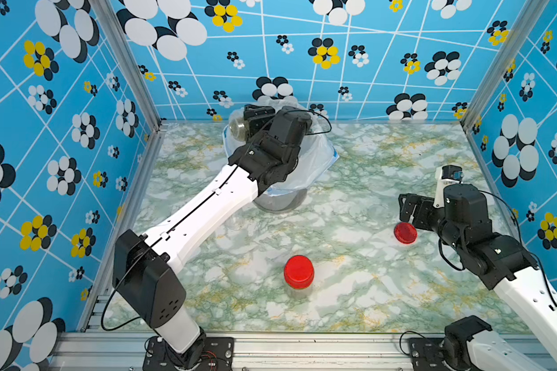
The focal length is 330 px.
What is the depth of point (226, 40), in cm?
100.8
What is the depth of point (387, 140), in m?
1.176
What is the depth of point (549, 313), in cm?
45.7
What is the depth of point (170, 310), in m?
0.472
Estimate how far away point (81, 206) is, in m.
0.825
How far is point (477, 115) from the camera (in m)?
1.201
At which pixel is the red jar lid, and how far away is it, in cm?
(406, 233), 92.9 cm
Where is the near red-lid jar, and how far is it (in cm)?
(299, 271), 75.3 cm
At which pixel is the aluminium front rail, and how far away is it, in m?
(264, 369), 0.741 m
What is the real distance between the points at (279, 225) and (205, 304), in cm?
28.4
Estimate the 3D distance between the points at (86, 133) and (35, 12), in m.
0.304
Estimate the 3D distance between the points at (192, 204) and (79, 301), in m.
0.630
